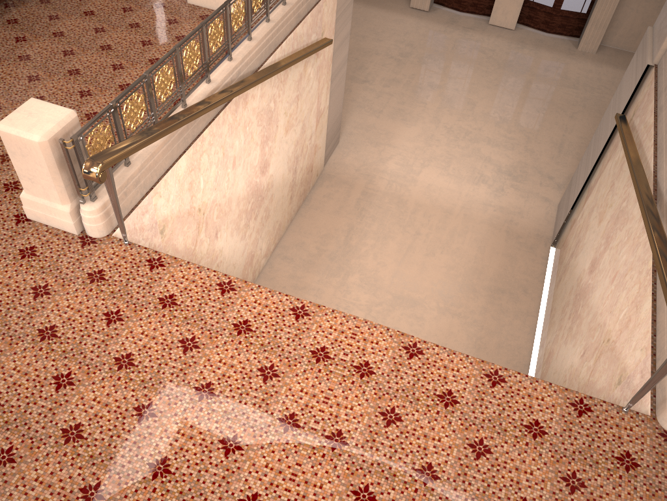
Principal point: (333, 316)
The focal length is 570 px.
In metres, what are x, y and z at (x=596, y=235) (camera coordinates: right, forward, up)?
(3.07, 6.69, 0.94)

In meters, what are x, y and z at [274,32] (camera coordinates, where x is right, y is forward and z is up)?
(-0.62, 6.05, 2.99)

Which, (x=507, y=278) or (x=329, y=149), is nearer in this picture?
(x=507, y=278)

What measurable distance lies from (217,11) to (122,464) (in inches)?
153

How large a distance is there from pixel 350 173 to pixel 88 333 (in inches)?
265

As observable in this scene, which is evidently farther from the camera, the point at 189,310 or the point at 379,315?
the point at 379,315

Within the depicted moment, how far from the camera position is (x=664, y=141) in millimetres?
5475

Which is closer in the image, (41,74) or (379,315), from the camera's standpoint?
(41,74)

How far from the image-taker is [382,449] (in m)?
3.43

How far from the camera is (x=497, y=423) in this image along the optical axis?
3.60 metres

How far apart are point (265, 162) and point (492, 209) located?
4248mm

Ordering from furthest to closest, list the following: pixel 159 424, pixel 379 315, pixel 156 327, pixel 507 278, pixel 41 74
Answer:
pixel 507 278
pixel 379 315
pixel 41 74
pixel 156 327
pixel 159 424

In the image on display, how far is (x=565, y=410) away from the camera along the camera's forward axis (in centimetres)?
369

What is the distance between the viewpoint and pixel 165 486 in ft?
10.5

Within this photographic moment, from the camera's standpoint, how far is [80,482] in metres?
3.17

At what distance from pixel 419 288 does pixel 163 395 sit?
5.31 metres

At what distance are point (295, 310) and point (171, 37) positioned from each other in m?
3.94

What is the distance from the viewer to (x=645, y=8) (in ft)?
41.1

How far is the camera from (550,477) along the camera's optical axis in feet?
11.2

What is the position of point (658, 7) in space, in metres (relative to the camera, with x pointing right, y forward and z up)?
(7.05, 12.44, 6.69)

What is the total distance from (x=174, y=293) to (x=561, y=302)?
520 cm

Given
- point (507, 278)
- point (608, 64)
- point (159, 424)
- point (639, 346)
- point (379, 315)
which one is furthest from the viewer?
point (608, 64)

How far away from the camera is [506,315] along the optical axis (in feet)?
26.5
